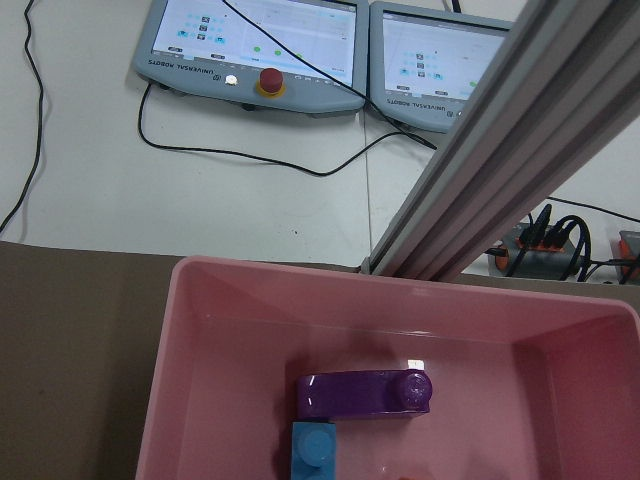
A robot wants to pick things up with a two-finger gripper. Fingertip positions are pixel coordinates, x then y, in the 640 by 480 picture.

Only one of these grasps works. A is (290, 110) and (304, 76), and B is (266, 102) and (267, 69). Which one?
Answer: B

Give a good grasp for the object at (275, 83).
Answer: [[251, 84], [289, 87]]

